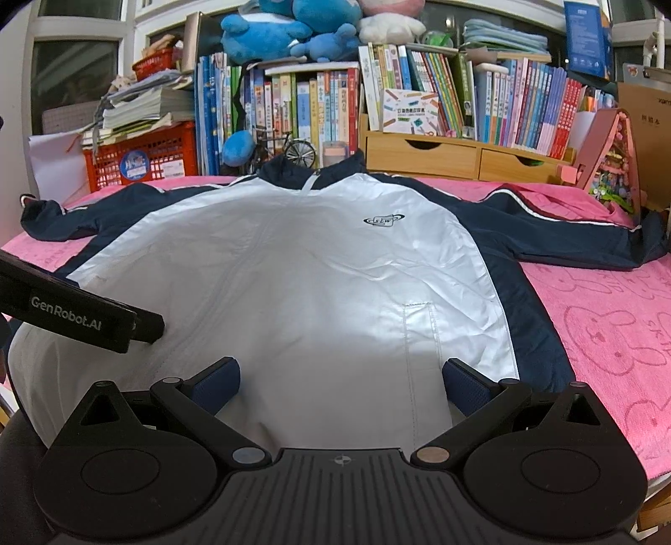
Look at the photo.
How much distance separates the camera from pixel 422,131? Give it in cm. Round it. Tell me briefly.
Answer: I'd estimate 56 centimeters.
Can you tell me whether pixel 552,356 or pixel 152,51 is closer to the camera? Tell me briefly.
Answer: Pixel 552,356 is in front.
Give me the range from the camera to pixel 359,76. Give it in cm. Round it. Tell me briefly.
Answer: It's roughly 53 centimeters from the lens.
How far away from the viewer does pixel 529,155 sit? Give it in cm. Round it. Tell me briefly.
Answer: 54 centimeters or so.
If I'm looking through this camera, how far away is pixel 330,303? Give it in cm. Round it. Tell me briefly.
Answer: Somewhere near 19 centimeters.
